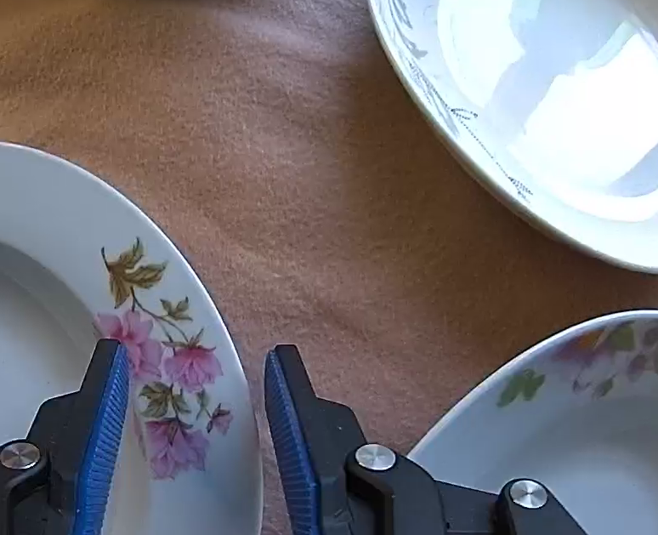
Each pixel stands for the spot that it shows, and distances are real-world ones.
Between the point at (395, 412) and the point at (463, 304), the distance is 3.8 centimeters.
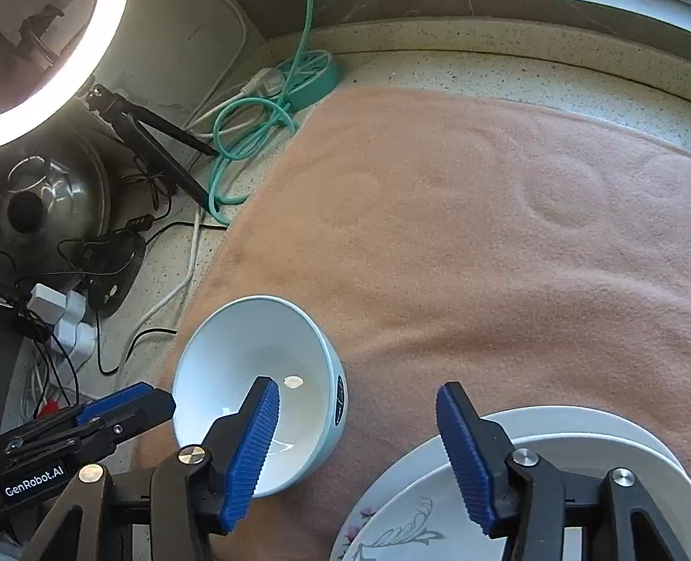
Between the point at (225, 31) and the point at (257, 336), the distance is 50.5 centimeters.
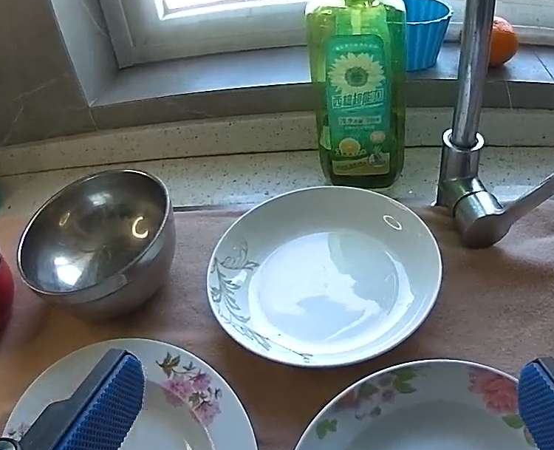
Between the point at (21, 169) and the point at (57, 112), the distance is 13.2 centimeters.
